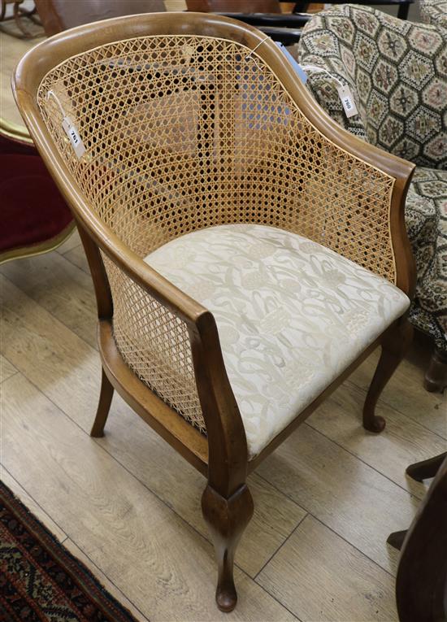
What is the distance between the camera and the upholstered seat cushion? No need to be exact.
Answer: Around 131 cm.
